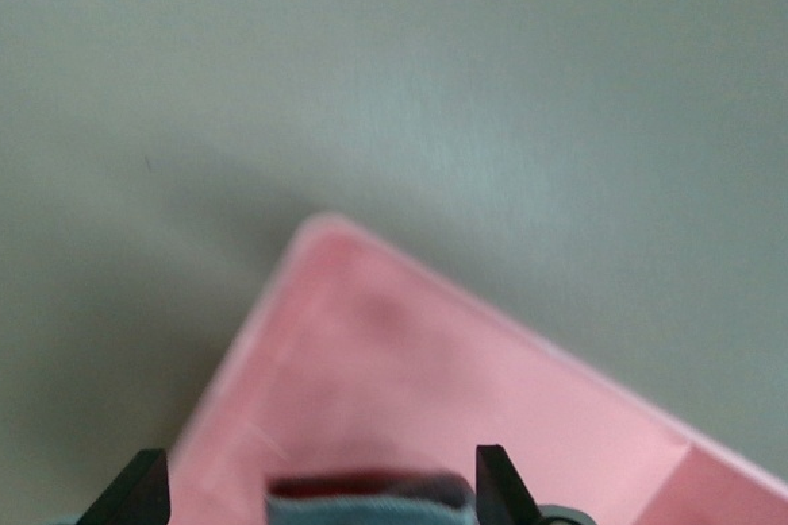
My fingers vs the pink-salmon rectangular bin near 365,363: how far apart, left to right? Right 1.6 cm
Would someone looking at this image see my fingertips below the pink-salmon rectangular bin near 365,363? Yes
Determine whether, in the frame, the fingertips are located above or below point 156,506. Above
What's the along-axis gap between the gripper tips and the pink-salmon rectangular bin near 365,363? 12.8 cm
